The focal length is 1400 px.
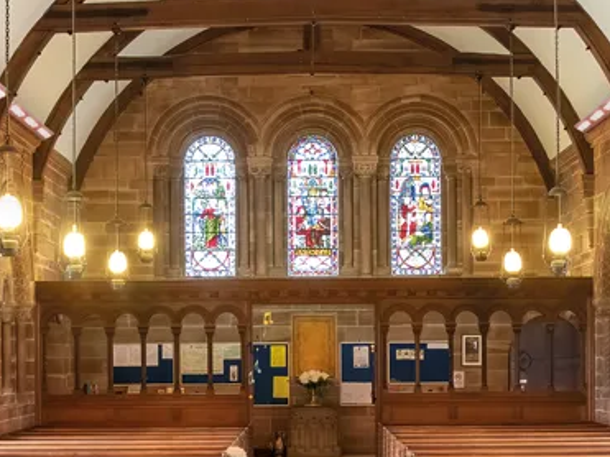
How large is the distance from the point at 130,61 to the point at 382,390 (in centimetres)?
605

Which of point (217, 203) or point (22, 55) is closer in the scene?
point (22, 55)

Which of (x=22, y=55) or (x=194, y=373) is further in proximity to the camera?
(x=194, y=373)

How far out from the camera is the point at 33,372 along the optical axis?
20321mm

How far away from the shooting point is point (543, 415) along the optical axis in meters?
20.2

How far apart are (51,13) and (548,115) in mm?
8664

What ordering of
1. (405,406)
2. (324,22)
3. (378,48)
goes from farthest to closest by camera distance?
(378,48), (405,406), (324,22)

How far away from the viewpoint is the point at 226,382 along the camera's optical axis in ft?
76.5

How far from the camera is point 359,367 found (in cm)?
2335

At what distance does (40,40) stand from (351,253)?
8.11 metres

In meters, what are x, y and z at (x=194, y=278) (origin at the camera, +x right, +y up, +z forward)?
(-1.69, -0.77, 21.55)

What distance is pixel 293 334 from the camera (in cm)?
2342

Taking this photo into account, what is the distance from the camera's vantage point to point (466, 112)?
23.7m

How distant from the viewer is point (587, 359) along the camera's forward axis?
20.2 meters

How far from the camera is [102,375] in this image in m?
23.3

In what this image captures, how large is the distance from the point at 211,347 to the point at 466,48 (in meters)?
6.70

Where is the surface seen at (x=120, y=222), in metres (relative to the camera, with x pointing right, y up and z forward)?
(-2.84, 0.09, 21.67)

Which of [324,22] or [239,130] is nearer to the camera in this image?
[324,22]

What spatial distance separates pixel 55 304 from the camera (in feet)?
66.8

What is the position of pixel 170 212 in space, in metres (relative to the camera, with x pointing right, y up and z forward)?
(-2.29, 0.27, 23.80)

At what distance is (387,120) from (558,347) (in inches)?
188

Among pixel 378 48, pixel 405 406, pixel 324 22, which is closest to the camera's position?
pixel 324 22

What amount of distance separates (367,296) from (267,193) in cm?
411
